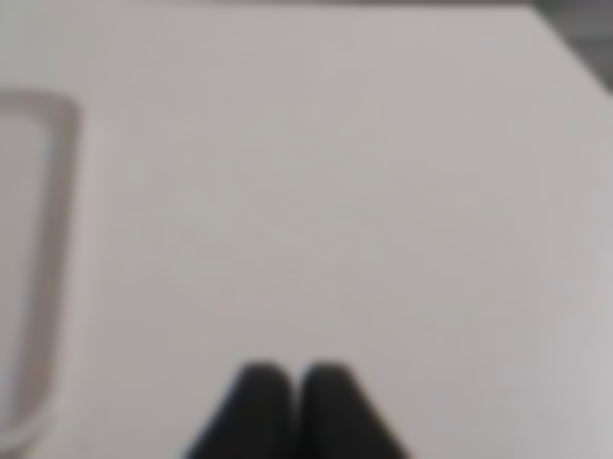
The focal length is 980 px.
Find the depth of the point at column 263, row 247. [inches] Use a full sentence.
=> From the lens, the point at column 263, row 247 is about 16.5 inches away.
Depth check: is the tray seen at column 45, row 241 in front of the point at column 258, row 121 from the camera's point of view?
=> yep
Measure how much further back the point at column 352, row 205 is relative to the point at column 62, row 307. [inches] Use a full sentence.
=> Relative to the camera, the point at column 352, row 205 is deeper than the point at column 62, row 307 by 3.6 inches.
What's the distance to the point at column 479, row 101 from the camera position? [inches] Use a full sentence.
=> The point at column 479, row 101 has a depth from the camera of 22.6 inches.
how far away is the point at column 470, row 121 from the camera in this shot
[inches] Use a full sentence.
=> In camera coordinates, the point at column 470, row 121 has a depth of 21.6 inches.
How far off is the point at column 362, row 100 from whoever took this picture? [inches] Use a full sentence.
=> From the viewpoint of this photo, the point at column 362, row 100 is 21.8 inches away.
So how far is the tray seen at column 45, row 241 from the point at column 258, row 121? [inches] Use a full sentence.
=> The segment joining the tray seen at column 45, row 241 and the point at column 258, row 121 has a length of 6.0 inches.
